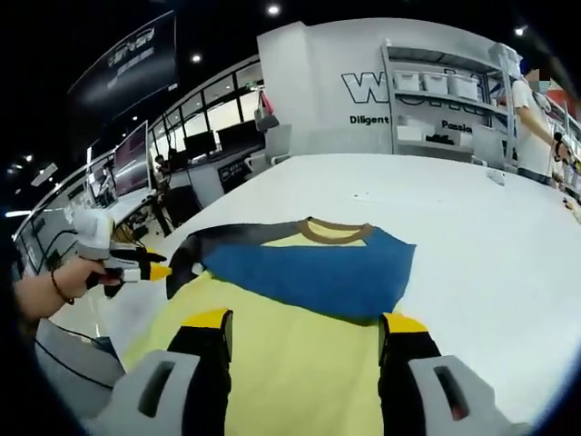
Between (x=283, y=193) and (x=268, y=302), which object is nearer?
(x=268, y=302)

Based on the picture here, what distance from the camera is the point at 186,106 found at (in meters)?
3.397

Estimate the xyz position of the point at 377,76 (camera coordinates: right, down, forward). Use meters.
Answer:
(0.969, -1.937, 1.761)

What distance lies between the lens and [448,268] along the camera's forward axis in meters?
0.221

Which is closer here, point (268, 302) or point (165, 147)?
point (268, 302)

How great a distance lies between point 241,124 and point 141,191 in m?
3.089

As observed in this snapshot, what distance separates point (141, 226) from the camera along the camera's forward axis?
2.753 m

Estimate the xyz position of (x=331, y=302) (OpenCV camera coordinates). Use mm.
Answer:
(36, 90, 216)

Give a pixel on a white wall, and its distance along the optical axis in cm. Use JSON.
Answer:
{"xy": [318, 82], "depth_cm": 202.7}

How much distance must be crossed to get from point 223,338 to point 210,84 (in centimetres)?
459.9

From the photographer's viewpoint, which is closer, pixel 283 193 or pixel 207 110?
pixel 283 193

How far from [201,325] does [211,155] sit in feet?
9.567

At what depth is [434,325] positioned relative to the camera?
0.159 meters

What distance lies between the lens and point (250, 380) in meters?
0.145

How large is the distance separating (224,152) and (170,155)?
87.4 centimetres

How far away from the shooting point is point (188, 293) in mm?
260

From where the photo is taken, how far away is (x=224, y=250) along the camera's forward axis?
33.9cm

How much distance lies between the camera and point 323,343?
0.176m
